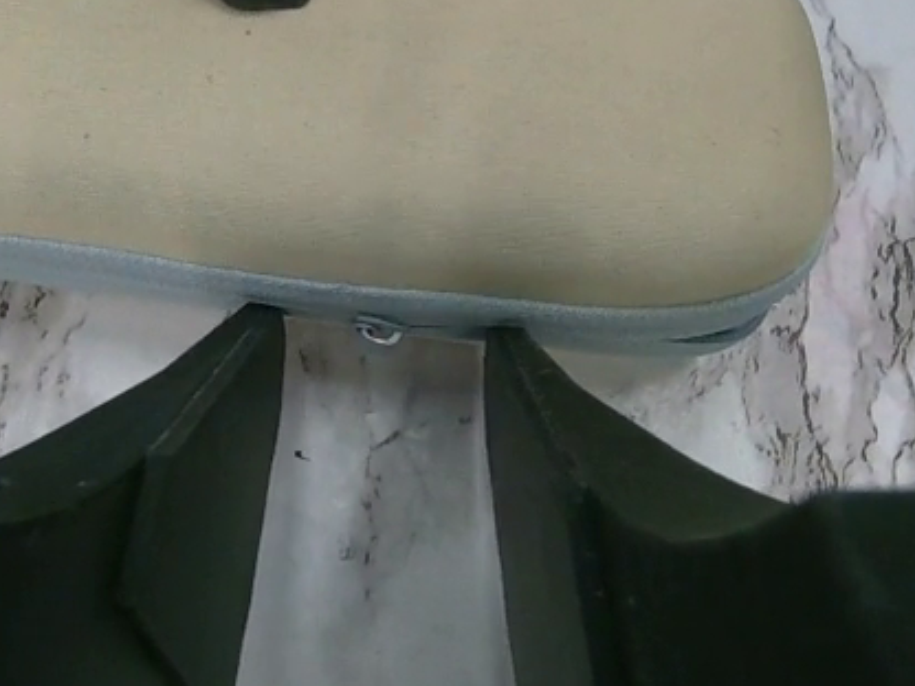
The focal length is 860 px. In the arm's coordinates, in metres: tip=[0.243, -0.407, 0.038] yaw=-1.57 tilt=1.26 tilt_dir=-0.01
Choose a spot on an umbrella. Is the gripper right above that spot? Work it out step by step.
Umbrella: pixel (276, 113)
Where the gripper would land: (376, 341)
Offset right in the image ≈ -0.014 m
Offset up in the image ≈ 0.024 m
Image right, in the arm's axes = (cos(yaw), sin(yaw)) = (cos(-1.57), sin(-1.57)) = (0.001, -1.000)
Image up, in the arm's axes = (-sin(yaw), cos(yaw)) = (1.000, 0.001)
Move = offset right × image right + offset up × image up = -0.014 × (0.001, -1.000) + 0.024 × (1.000, 0.001) = (0.024, 0.014) m
Goal = tip + move = (0.243, -0.407) + (0.024, 0.014) = (0.267, -0.393) m
Distance to move = √(0.024² + 0.014²) = 0.028 m
Lined up (within 0.02 m)? 0.028 ≥ 0.02, so no
